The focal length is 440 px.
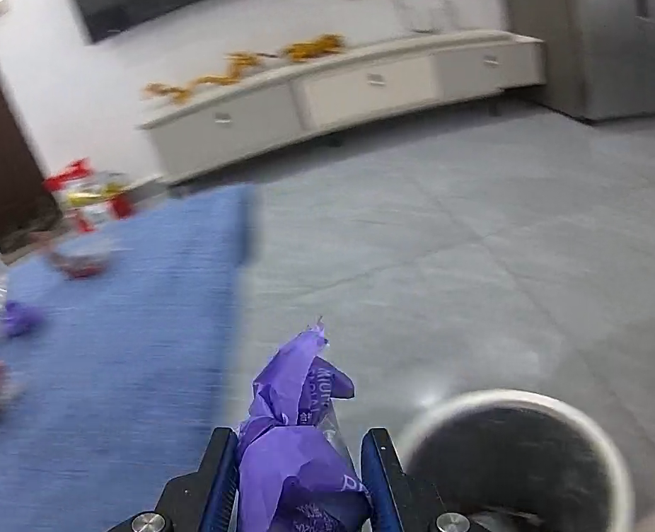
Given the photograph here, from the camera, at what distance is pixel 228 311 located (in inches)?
11.35

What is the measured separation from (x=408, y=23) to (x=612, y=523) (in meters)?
2.094

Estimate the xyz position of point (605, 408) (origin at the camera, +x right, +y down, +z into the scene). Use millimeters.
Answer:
(497, 229, 626)

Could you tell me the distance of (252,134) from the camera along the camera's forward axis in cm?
170.1

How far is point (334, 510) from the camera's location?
87 millimetres

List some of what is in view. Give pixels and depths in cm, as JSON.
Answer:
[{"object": "fuzzy blue rug", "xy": [121, 342], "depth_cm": 29.3}, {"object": "white-rimmed round trash bin", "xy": [517, 470], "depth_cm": 44.1}, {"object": "purple wrapper", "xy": [298, 477], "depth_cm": 8.8}]

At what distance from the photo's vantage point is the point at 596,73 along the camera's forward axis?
1.518 m

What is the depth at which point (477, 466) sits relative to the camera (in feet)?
1.469

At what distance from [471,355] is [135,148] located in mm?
1723

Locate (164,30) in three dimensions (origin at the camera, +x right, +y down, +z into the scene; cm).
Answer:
(-68.0, -105.7, 161.8)

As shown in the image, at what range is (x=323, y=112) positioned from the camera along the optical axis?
1.728 meters

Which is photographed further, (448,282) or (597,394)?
(448,282)

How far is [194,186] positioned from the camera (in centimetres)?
188.6

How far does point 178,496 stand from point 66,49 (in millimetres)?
2107

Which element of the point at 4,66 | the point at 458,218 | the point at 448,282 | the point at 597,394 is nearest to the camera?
the point at 597,394

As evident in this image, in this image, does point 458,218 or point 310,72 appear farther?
point 310,72

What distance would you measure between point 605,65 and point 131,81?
82.09 inches

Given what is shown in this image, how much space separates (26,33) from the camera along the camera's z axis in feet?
4.669
